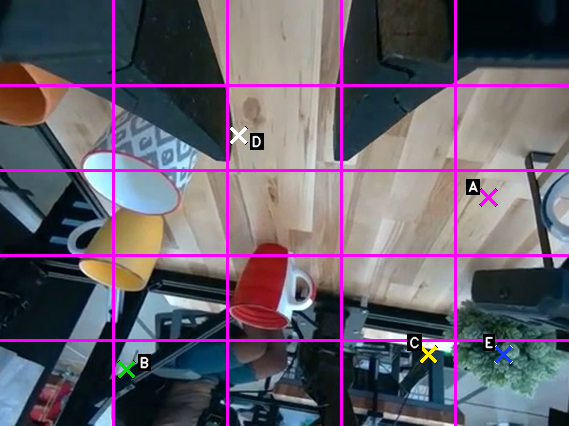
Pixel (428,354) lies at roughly 192 cm from the camera.
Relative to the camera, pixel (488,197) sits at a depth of 41 cm.
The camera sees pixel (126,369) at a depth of 65 cm.
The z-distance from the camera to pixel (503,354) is 46 cm.
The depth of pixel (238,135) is 41 cm.
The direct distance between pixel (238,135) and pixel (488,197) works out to 28 cm.
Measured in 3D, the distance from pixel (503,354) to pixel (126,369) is 57 cm.
